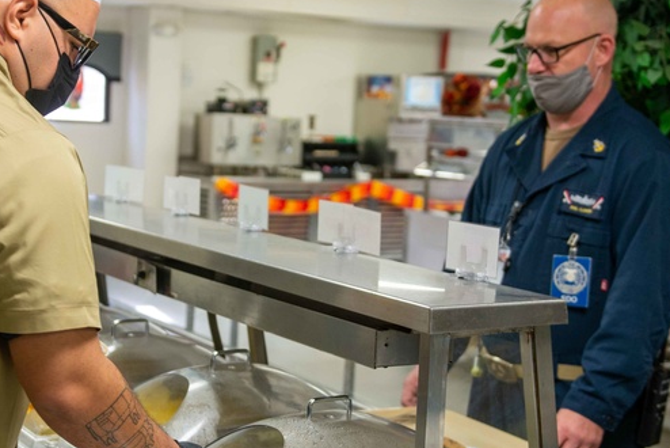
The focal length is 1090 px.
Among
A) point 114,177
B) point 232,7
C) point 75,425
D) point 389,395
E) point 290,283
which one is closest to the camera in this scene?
point 75,425

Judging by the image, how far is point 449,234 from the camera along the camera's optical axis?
76.4 inches

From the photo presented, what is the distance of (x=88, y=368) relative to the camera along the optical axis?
1.29m

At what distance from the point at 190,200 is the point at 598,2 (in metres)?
1.16

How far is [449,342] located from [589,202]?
115 centimetres

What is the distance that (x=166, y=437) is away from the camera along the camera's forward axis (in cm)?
146

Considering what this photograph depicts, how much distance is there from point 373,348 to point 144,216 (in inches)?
42.0

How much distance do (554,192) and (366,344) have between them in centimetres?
123

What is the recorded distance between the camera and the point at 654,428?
265 centimetres

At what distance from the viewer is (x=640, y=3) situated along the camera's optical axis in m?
3.37

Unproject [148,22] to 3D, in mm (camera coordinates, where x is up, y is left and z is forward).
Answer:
(1821, 1687, 9783)

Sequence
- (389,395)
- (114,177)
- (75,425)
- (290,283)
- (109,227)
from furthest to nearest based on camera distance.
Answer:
(389,395) → (114,177) → (109,227) → (290,283) → (75,425)

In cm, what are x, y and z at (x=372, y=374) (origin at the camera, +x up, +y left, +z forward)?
(-86, -21, 624)

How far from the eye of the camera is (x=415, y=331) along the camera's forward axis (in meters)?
1.61

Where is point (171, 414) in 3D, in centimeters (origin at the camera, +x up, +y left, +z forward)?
(-36, 31, 205)

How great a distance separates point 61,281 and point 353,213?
3.05ft

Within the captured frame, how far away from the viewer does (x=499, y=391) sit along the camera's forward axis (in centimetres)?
258

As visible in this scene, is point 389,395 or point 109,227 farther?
point 389,395

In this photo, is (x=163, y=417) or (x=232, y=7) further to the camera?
(x=232, y=7)

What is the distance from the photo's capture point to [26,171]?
1.24m

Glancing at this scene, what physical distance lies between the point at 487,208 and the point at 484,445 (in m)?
0.90

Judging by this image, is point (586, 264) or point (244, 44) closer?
point (586, 264)

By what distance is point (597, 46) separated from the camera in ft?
9.27
